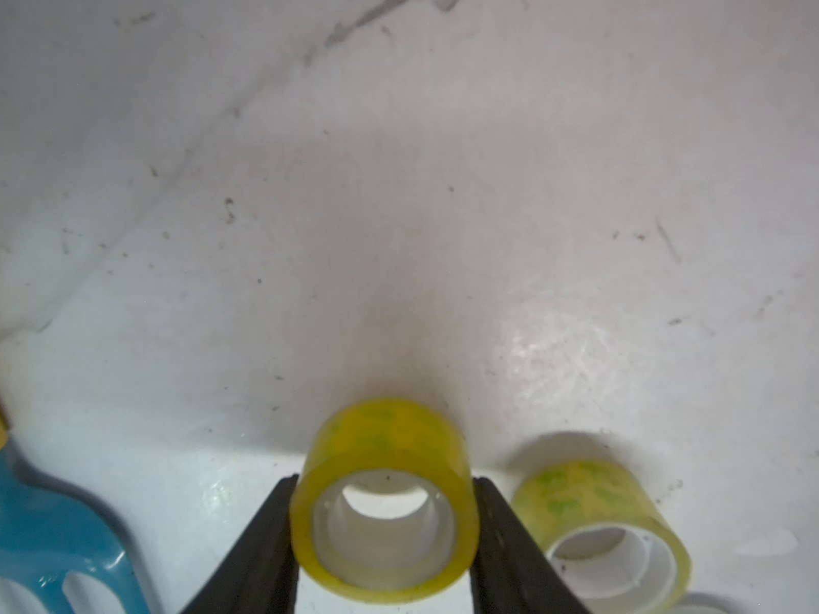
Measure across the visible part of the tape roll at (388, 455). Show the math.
Real size ~ 4.1 cm
Opposite edges: (290, 508), (474, 494)
Size in pixels = sqrt((474 - 290)**2 + (508 - 494)**2) = 185 px
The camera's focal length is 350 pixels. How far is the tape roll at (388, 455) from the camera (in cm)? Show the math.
Depth = focal length * real size / size in pixels = 350 * 4.1 / 185 = 7.8 cm
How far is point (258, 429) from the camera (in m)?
0.107
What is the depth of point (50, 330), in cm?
10.1
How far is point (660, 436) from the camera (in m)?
0.097
